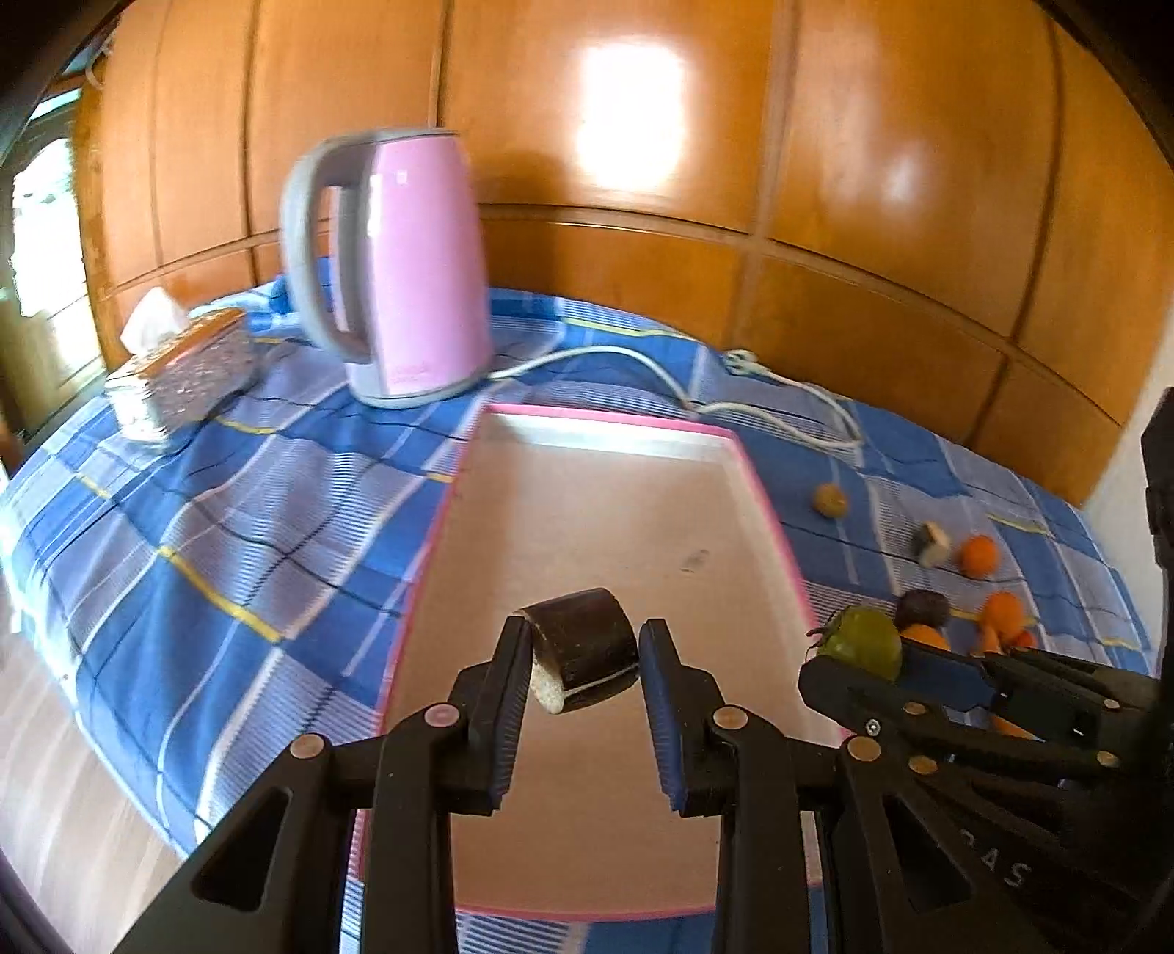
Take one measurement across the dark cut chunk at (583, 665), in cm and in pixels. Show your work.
Actual span ~ 3.3 cm
Edges: (565, 595), (594, 705)
Span in the image = sqrt((594 - 565)**2 + (705 - 595)**2) = 114 px
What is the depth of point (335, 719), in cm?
16.4
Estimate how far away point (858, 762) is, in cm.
6.1
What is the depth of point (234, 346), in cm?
36.3
